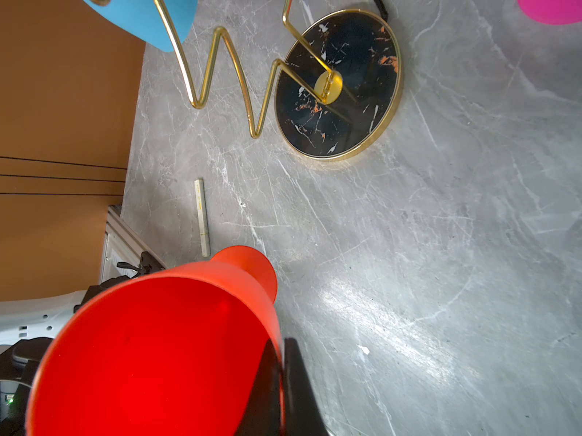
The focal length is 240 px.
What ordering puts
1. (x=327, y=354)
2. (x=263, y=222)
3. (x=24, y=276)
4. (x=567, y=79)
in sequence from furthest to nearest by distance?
(x=24, y=276) > (x=263, y=222) > (x=327, y=354) > (x=567, y=79)

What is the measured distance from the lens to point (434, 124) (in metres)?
0.25

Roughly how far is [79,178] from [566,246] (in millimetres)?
842

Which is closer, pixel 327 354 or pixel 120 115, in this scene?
pixel 327 354

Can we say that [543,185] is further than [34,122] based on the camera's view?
No

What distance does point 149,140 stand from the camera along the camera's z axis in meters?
0.53

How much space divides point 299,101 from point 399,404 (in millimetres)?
349

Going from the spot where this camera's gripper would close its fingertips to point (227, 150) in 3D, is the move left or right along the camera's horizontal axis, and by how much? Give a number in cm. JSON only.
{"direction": "left", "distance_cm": 10.5}

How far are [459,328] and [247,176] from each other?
31.7cm

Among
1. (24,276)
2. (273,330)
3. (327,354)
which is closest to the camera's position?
(273,330)

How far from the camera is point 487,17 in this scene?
0.725ft

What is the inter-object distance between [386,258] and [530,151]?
150mm

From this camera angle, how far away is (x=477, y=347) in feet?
0.79

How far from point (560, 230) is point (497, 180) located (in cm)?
5.7

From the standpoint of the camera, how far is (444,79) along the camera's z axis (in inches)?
9.47

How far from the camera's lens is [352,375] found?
0.31 meters

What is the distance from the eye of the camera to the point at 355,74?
26.6 centimetres

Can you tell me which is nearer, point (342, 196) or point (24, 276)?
point (342, 196)

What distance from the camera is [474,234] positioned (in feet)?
0.77

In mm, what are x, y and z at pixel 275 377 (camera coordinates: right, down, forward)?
(-5, 43, 72)

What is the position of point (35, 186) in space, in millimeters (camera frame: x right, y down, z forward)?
(-571, -66, 527)

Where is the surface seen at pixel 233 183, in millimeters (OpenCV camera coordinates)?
(-95, -54, 401)

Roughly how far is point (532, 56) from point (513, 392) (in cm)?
27.2

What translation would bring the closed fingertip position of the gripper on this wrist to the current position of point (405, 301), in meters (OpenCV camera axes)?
(0.125, 0.036, 0.175)

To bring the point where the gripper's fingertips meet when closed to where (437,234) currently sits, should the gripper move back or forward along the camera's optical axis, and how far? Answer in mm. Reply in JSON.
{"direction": "forward", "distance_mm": 155}

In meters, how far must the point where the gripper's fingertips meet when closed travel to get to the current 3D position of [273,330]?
0.01

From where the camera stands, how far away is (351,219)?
0.976 feet
